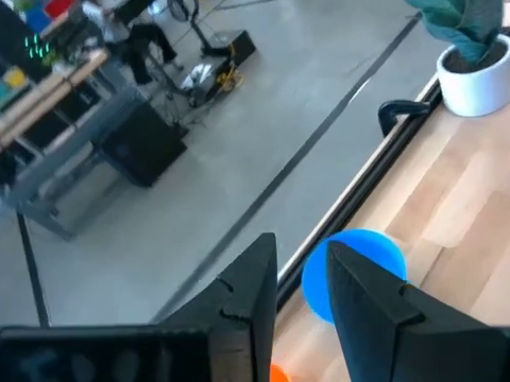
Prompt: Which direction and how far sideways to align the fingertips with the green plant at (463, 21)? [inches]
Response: Roughly 8.9 inches right.

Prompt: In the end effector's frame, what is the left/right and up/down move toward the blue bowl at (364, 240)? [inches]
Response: Shift 4.2 inches right and 5.5 inches down.

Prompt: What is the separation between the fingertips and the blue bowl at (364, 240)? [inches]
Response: 13.0 inches from the fingertips.

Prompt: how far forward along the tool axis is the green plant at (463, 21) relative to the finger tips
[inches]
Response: Roughly 14.4 inches.

